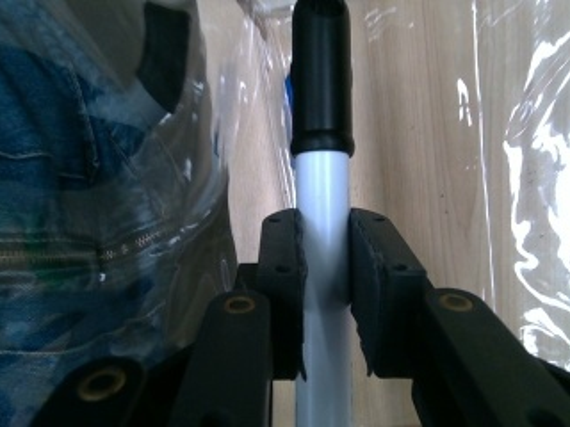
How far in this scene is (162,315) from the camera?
256 millimetres

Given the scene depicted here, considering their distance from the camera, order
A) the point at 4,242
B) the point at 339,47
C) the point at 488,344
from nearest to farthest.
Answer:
the point at 488,344
the point at 339,47
the point at 4,242

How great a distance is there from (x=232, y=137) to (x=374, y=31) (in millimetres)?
88

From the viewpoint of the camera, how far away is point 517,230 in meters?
0.188

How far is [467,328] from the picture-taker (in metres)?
0.065

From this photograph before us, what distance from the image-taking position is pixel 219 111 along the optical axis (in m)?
0.204

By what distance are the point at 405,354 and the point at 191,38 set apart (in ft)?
0.628

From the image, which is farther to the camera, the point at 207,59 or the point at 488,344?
the point at 207,59

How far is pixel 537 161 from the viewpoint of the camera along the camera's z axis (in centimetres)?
18.1

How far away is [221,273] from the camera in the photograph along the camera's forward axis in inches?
8.99

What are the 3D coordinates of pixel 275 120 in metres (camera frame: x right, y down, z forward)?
(-0.005, -0.048, 0.198)

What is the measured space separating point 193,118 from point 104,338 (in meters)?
0.140

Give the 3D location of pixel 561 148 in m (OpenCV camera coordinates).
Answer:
(0.130, -0.031, 0.178)

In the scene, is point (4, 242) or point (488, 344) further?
point (4, 242)

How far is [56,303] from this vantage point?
200 mm

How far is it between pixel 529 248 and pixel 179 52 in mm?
210

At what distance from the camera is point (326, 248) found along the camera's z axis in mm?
109

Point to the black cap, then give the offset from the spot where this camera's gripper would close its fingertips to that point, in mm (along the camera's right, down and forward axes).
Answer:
(321, 75), offset (0, -46, -1)
